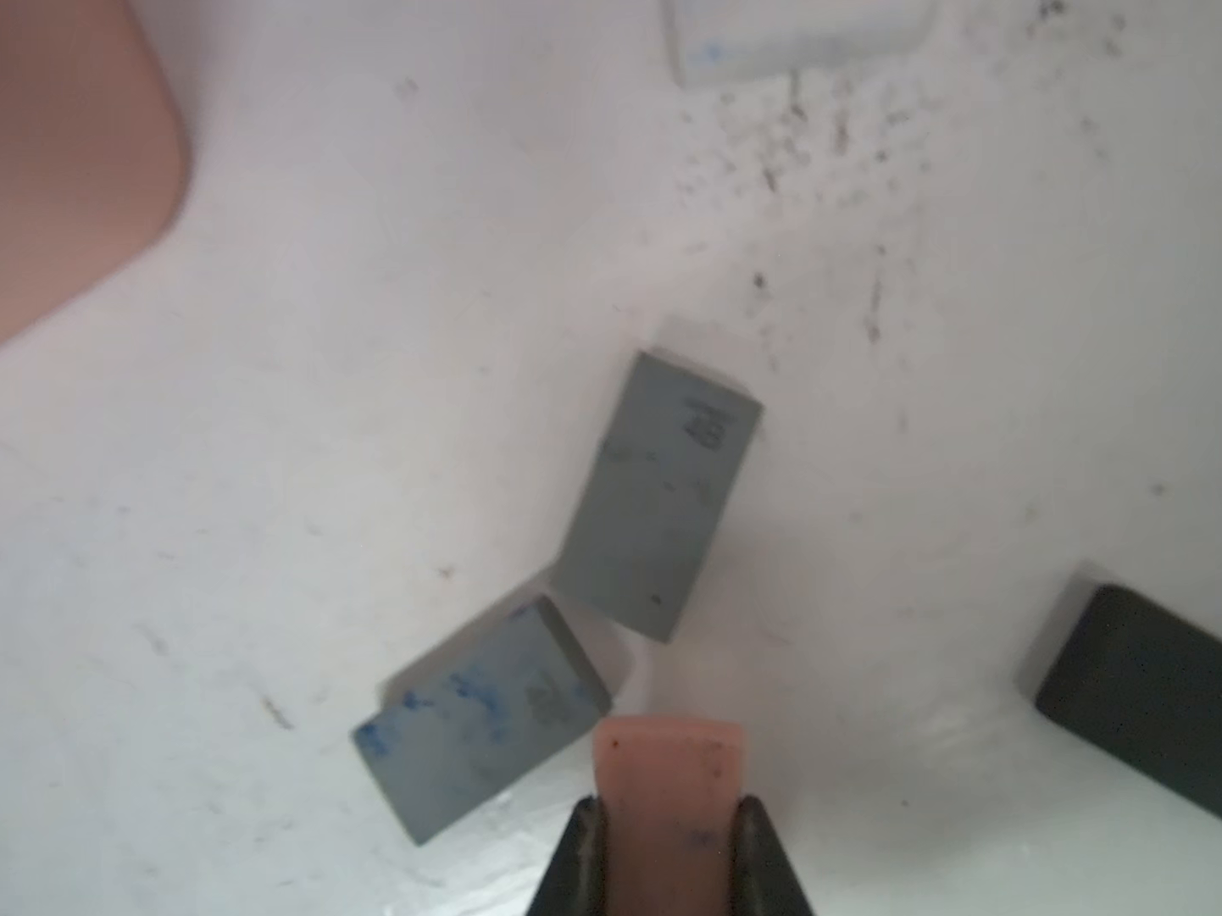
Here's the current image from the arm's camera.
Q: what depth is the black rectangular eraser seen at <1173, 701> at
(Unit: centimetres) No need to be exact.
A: 10
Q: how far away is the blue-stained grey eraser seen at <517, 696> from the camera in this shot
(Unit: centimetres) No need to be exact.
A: 11
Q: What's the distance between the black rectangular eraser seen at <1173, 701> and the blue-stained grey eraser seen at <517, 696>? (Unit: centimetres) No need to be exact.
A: 11
